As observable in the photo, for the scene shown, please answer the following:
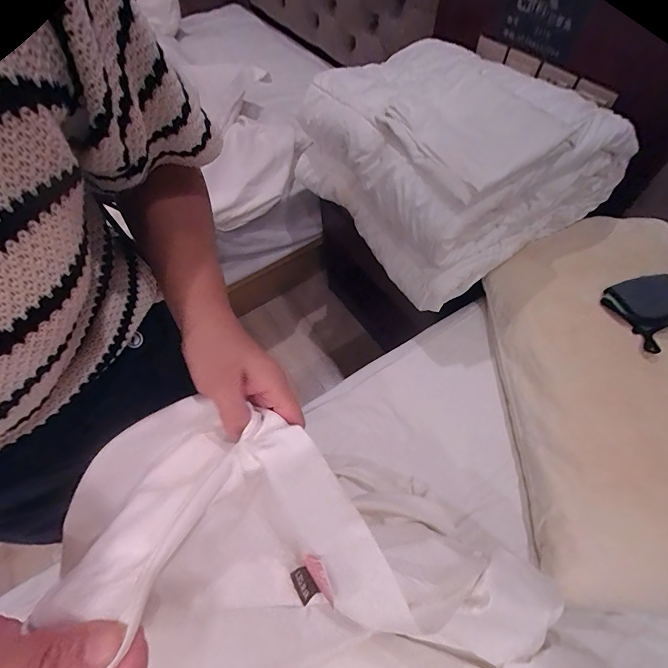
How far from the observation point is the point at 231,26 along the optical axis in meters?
1.468

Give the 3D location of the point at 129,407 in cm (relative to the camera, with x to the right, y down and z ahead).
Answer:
(-18.6, 6.7, 32.7)

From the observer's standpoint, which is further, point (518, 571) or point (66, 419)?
point (518, 571)

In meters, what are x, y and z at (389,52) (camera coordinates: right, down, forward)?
(0.159, -0.812, 1.039)

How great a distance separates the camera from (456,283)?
66.2cm

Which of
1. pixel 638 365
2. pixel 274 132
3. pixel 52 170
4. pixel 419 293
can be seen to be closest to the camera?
pixel 52 170

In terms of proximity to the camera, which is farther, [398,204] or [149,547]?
[398,204]

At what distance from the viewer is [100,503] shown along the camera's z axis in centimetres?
24.4

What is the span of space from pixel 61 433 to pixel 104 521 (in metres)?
0.111

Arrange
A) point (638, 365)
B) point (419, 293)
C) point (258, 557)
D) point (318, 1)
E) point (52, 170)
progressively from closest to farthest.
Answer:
point (52, 170) → point (258, 557) → point (638, 365) → point (419, 293) → point (318, 1)

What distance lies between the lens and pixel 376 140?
650 mm

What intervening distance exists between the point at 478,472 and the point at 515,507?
7.4cm

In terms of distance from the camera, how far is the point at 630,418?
1.720 ft

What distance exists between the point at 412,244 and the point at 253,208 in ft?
1.638

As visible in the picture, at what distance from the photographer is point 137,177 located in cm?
25.8

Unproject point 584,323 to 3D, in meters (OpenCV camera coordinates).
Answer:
(0.428, -0.018, 0.615)

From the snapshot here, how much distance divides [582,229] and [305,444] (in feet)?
2.506

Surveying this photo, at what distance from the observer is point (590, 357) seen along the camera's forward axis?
593 mm

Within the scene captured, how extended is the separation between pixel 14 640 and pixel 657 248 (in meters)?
0.911

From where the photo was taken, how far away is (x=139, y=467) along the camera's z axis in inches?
10.14

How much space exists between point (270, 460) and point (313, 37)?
1.541 metres

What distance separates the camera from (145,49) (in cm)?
20.9

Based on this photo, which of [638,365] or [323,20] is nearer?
[638,365]
